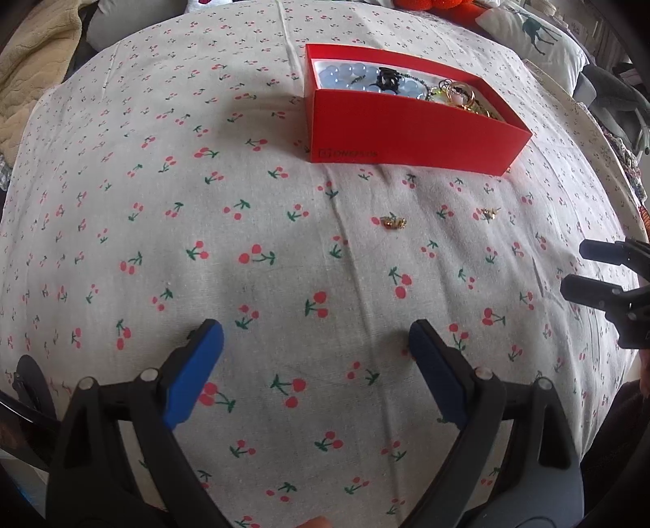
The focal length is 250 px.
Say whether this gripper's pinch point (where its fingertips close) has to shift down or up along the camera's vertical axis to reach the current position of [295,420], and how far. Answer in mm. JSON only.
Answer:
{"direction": "down", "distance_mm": 37}

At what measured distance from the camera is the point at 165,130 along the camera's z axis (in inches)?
6.35

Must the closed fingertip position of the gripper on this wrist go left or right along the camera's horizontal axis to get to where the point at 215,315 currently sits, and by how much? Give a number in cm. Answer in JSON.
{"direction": "left", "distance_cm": 4.8}

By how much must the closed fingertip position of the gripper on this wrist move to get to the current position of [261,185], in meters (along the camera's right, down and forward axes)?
(-0.031, -0.076, 0.011)

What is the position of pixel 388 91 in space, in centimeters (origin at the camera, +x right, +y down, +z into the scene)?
(5.2, -11.5, 14.2)

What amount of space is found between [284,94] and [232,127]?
0.061 metres

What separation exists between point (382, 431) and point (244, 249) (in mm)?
112

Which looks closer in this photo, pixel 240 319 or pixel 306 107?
pixel 240 319

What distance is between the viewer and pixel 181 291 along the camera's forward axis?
0.377 ft

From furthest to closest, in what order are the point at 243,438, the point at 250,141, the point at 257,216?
1. the point at 250,141
2. the point at 257,216
3. the point at 243,438

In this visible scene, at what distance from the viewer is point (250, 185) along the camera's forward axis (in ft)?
0.461

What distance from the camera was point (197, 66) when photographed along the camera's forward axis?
0.677 feet

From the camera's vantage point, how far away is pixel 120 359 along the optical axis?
0.318 ft

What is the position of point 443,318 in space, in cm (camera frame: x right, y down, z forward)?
(6.9, 3.3, 11.8)

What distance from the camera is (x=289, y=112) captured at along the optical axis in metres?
0.174

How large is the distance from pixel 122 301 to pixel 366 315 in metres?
0.133

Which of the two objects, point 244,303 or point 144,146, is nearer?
point 244,303

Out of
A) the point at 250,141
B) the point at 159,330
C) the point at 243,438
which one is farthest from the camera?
the point at 250,141

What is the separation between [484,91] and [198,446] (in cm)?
34.1

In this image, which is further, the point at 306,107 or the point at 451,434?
the point at 306,107

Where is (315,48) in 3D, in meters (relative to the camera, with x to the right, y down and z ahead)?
(0.001, -0.166, 0.149)

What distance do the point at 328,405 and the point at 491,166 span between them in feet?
0.692

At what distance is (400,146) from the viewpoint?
0.149 m

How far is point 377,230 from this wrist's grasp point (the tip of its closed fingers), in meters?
0.062

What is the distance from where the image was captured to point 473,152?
0.491 feet

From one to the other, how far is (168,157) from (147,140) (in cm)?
4.2

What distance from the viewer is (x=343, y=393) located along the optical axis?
9.8 cm
